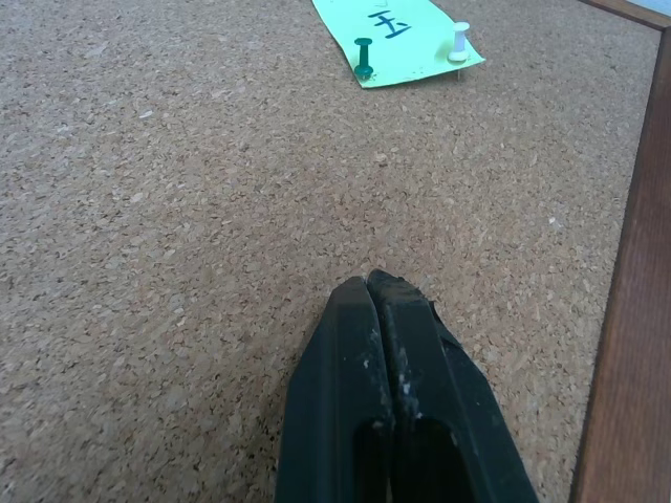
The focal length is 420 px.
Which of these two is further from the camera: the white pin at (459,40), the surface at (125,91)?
white pin at (459,40)
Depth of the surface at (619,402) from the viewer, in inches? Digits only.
3.8
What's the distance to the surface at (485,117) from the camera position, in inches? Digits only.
6.1
